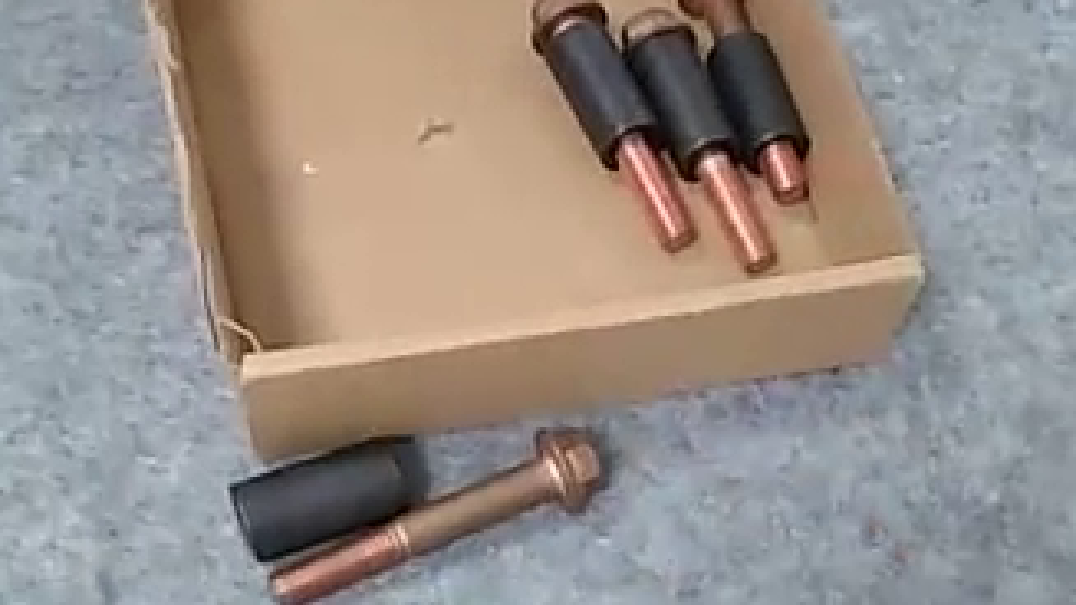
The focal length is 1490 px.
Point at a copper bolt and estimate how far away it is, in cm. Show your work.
Pixel: (567, 468)
Opposite edges: (284, 566), (601, 457)
Span in pixels = sqrt((601 - 284)^2 + (566 - 457)^2) = 335 px
True span: about 7.5 cm
Depth = focal length * true span / span in pixels = 1490 * 7.5 / 335 = 33.4 cm
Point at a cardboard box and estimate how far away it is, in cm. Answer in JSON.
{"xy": [422, 248], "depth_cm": 38.3}
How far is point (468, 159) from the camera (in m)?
0.397
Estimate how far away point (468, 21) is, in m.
0.417
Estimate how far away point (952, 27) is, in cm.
44.9
